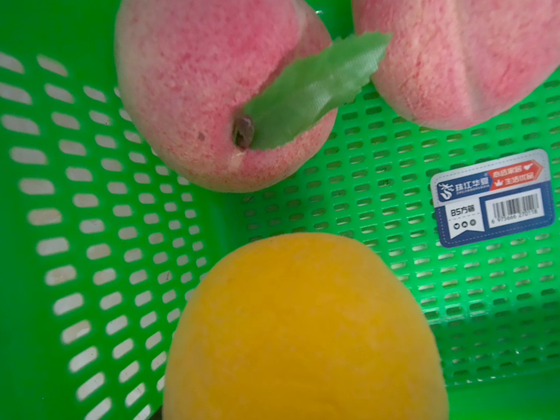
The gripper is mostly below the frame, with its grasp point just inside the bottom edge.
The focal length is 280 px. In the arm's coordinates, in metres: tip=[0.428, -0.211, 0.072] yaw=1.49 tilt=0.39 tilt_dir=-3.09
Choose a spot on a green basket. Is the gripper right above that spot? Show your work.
Green basket: pixel (55, 244)
Spot straight below the gripper: (296, 333)
Gap right in the image ≈ -0.057 m
Gap up in the image ≈ 0.052 m
Image right, in the arm's axes = (cos(yaw), sin(yaw)) = (cos(1.49), sin(1.49)) = (0.081, 0.997)
Image up, in the arm's axes = (-sin(yaw), cos(yaw)) = (-0.997, 0.081)
Move = gap right * image right + gap up * image up = -0.057 * (0.081, 0.997) + 0.052 * (-0.997, 0.081) = (-0.056, -0.053) m
Target = tip + move = (0.428, -0.211) + (-0.056, -0.053) = (0.372, -0.264) m
Distance to move = sqrt((-0.056)^2 + (-0.053)^2) = 0.077 m
Lined up (within 0.02 m)? 0.077 >= 0.02, so no
